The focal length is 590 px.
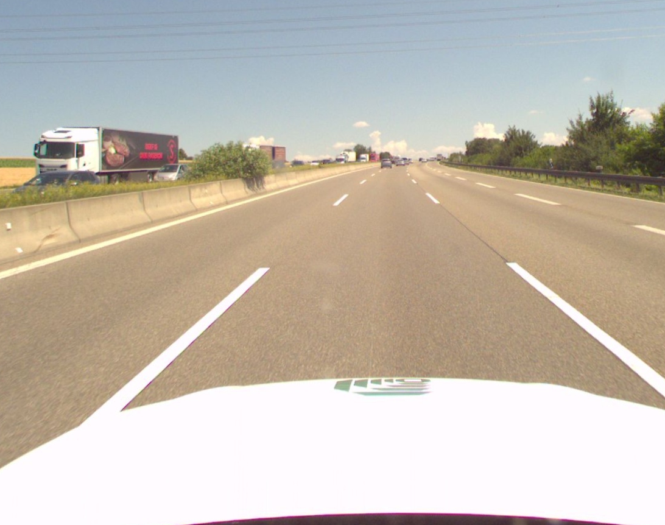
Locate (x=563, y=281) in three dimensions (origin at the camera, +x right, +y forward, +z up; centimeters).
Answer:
(287, 729, -21)

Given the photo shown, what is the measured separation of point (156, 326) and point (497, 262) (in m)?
4.99

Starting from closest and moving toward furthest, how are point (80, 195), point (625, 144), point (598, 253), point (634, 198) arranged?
point (598, 253) < point (80, 195) < point (634, 198) < point (625, 144)

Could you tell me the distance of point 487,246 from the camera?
10178mm

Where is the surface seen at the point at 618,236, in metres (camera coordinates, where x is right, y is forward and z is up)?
(5.54, 11.14, 0.50)

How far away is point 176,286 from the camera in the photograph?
760 cm

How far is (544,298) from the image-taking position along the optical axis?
6378 millimetres

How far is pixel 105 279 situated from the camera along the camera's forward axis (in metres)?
8.11

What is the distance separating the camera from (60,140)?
3565 cm

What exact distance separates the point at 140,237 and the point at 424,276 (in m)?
7.04

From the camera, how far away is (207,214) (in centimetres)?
1772

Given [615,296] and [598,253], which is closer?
[615,296]

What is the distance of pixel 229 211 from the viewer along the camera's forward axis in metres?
18.4

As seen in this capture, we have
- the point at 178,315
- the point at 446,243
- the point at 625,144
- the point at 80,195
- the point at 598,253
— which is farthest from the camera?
the point at 625,144

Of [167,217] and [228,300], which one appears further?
[167,217]

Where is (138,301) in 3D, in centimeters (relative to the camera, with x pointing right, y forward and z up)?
(-211, 685, -38)

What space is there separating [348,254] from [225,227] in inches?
207

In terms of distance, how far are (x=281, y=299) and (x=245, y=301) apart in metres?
0.41

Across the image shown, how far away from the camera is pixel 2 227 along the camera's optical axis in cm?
985

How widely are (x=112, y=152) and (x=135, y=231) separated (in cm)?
2905

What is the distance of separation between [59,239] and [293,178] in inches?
1081

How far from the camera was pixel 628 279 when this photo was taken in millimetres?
7322

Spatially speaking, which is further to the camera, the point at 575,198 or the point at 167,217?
the point at 575,198
